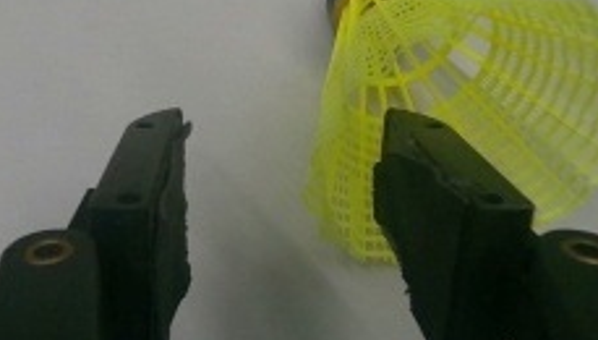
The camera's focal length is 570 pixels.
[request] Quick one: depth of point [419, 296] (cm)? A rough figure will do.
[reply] ~9 cm
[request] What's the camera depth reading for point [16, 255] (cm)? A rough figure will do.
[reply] ~6 cm
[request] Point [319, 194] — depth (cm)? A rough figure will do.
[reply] ~14 cm
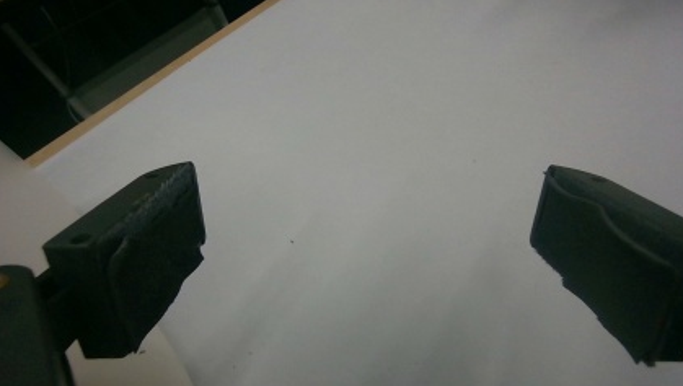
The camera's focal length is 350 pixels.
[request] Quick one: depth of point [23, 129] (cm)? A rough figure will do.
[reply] ~122 cm
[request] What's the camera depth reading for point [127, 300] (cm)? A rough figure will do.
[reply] ~6 cm
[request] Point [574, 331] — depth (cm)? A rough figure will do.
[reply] ~12 cm
